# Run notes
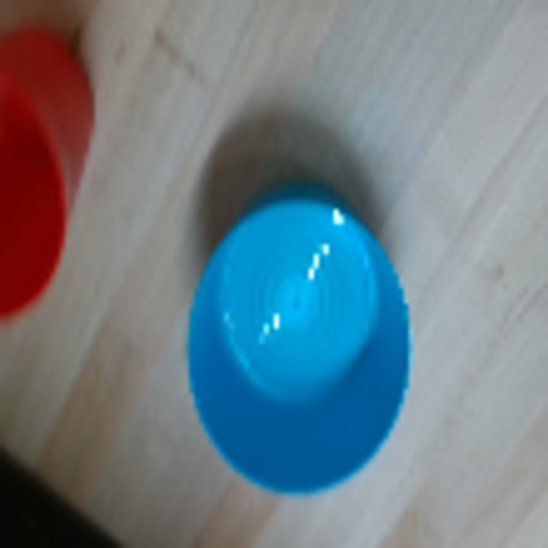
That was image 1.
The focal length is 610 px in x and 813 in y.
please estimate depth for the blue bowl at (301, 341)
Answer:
about 37.3 cm
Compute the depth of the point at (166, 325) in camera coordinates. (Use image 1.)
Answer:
about 38.1 cm
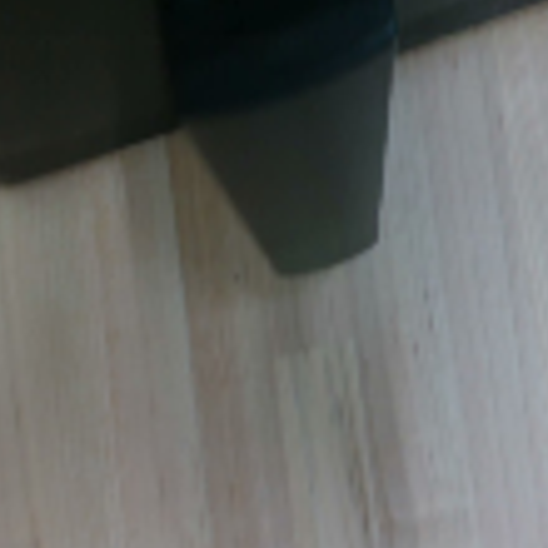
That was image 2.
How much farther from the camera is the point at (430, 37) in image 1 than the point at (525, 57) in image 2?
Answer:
8.0 cm
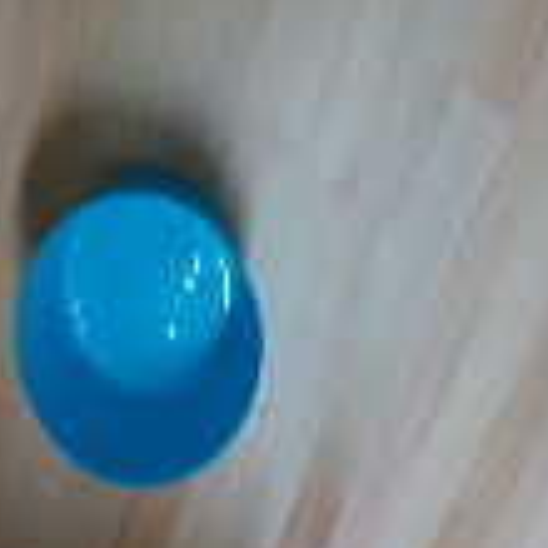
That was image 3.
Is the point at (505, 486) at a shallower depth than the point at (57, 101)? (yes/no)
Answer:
no
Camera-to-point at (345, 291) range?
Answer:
about 35.0 cm
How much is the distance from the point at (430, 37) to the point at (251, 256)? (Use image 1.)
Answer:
about 13.3 cm
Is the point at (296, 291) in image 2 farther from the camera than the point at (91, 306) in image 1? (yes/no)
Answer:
no
